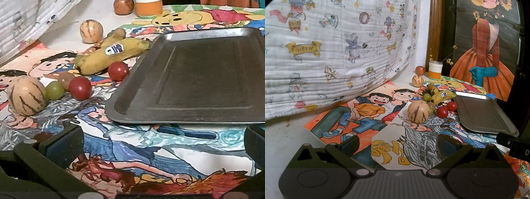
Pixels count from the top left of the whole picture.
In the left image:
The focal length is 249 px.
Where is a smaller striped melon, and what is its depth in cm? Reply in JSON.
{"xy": [91, 30], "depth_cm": 50.1}
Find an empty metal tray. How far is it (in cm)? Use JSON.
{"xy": [204, 78], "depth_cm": 32.8}
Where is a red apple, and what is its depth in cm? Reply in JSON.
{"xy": [124, 5], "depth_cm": 73.3}
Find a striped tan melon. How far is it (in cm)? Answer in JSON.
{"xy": [27, 95], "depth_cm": 25.6}
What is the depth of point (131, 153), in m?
0.212
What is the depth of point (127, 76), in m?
0.331
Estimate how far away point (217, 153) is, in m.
0.200
